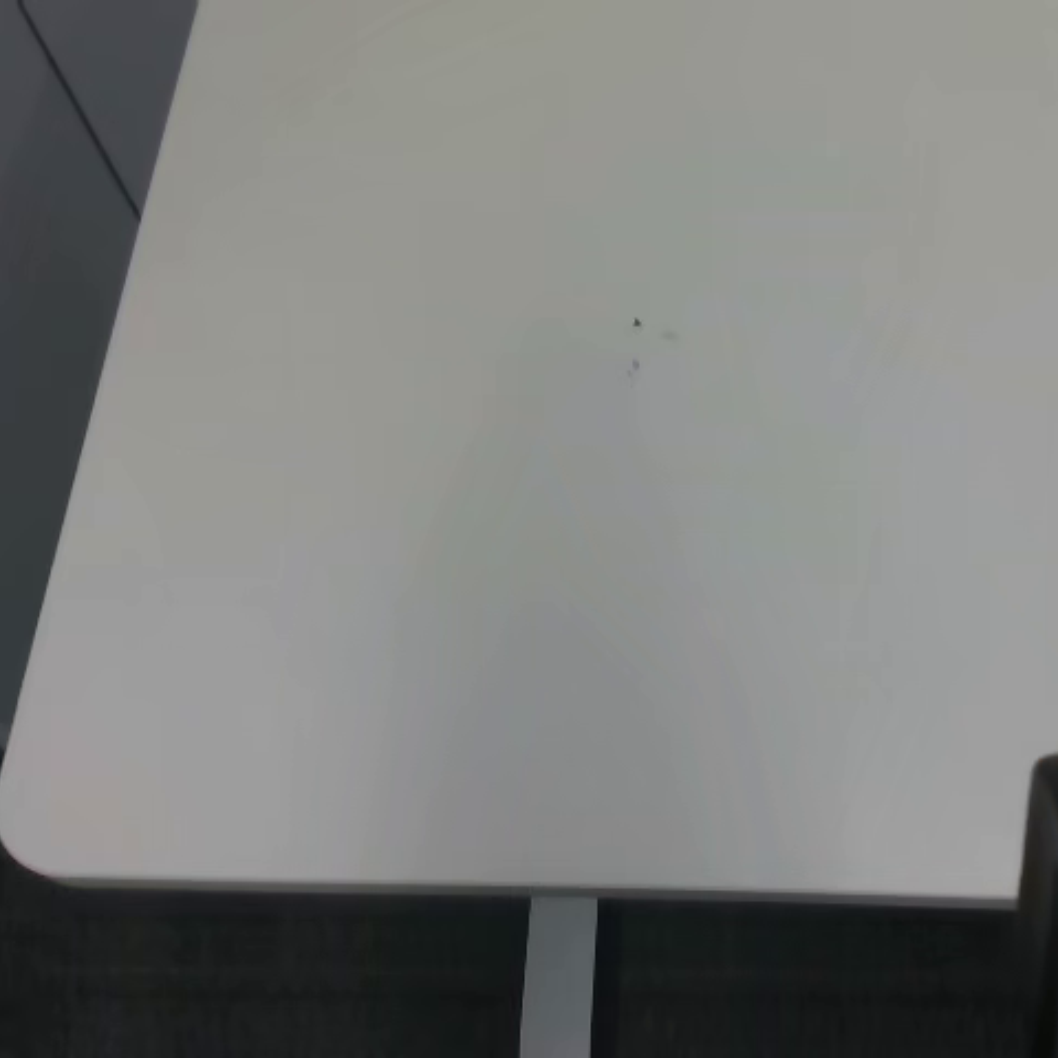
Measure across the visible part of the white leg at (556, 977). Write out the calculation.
Actual span ≈ 5.9 cm
Edges: (525, 976), (591, 979)
Span in the image = √((591 − 525)² + (979 − 976)²) = 66 px
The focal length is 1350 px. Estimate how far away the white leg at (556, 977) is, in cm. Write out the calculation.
Depth = focal length × actual span / span in the image = 1350 × 5.9 / 66 = 120.7 cm
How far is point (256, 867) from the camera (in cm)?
46.6
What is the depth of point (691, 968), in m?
1.238
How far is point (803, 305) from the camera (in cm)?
56.4
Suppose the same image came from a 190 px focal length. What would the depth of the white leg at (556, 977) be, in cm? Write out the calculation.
Depth = focal length × actual span / span in the image = 190 × 5.9 / 66 = 17.0 cm
